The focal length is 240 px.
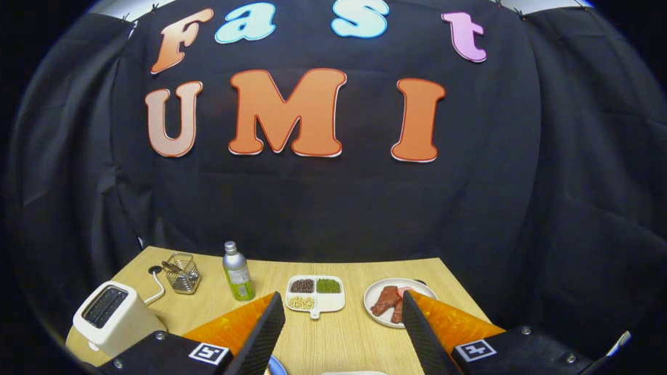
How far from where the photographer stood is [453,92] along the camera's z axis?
0.64 m

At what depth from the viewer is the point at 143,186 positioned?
0.82 m

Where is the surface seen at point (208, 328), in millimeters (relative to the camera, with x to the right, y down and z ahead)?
(-63, 78, 85)

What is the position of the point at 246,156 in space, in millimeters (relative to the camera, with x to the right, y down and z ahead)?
(-282, -117, 726)

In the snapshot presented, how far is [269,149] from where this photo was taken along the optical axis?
0.71 m

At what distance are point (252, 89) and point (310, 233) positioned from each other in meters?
0.58

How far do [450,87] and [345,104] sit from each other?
0.35 metres

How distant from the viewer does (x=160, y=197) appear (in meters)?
0.82

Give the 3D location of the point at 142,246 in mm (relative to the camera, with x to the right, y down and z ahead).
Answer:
(-952, 312, 854)

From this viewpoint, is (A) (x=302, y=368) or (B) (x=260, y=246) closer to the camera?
(A) (x=302, y=368)

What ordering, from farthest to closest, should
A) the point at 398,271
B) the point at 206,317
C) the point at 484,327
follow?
the point at 398,271
the point at 206,317
the point at 484,327

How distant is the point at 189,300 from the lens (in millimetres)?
495

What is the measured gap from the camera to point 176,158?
74.7 cm

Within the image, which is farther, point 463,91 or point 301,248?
point 301,248

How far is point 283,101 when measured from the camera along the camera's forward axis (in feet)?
2.17

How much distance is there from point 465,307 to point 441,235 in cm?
34.4

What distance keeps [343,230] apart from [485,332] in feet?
2.38

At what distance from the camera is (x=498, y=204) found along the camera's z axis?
0.72 meters

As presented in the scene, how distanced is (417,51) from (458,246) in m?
0.81

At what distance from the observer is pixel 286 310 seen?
524 mm

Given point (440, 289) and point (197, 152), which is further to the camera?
point (197, 152)

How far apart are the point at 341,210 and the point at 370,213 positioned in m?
0.10

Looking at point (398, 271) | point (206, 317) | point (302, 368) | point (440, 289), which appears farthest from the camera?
point (398, 271)
